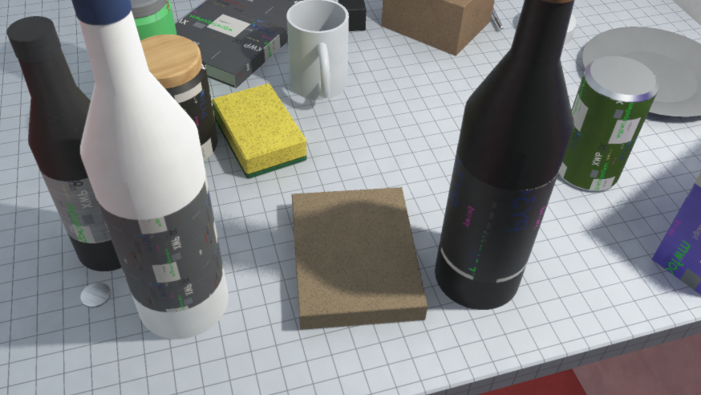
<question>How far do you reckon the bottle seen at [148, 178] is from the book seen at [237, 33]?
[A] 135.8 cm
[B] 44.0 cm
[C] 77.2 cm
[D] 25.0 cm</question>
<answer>B</answer>
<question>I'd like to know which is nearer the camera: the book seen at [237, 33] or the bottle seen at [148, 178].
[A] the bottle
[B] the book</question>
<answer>A</answer>
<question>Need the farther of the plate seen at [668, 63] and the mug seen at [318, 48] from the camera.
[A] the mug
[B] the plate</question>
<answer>B</answer>
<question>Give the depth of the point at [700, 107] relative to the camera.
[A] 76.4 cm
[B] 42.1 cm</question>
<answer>A</answer>
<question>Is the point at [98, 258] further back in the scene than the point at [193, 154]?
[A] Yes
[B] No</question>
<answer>A</answer>
